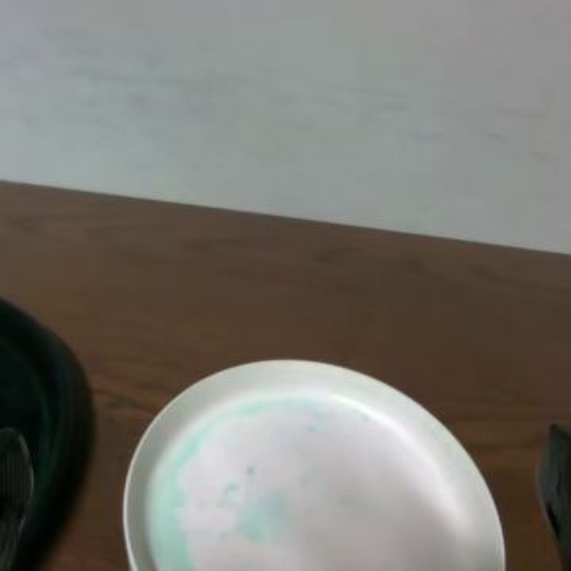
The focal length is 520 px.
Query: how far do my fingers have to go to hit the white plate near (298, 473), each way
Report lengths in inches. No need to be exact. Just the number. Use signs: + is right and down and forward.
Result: (+0, +6, +6)
